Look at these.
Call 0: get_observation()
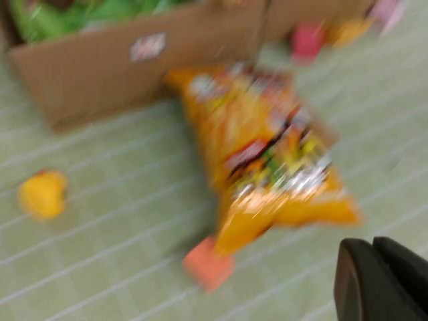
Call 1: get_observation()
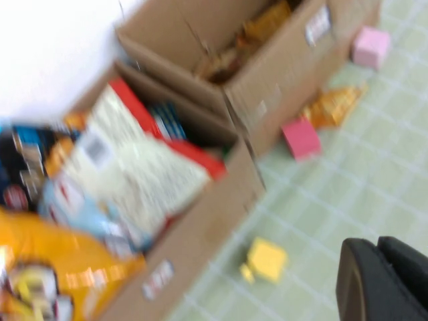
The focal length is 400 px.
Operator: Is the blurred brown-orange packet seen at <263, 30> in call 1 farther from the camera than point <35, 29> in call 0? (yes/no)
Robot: yes
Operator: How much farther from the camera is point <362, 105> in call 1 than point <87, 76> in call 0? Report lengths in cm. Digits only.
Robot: 13.3
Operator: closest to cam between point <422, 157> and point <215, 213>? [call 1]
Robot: point <215, 213>
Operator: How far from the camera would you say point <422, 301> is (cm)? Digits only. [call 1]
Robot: 8.6
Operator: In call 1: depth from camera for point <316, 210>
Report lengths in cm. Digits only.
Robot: 49.9
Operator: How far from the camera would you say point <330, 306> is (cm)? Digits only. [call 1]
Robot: 44.7
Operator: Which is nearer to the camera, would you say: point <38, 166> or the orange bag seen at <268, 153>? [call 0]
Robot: orange bag seen at <268, 153>
